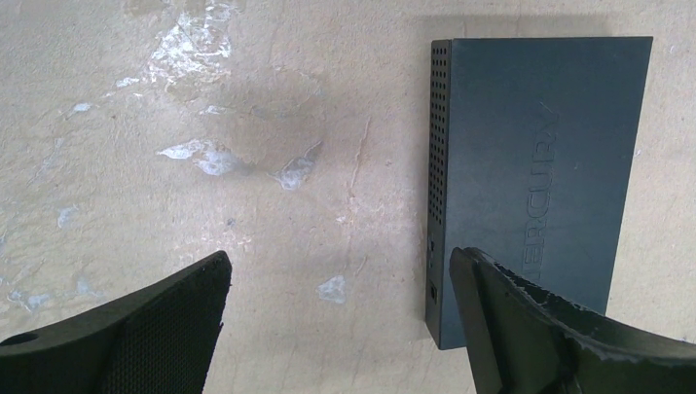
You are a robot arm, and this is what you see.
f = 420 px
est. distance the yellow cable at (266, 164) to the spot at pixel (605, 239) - not in frame
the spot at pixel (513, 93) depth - 18.2 cm
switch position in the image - (534, 172)
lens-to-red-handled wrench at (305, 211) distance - not in view
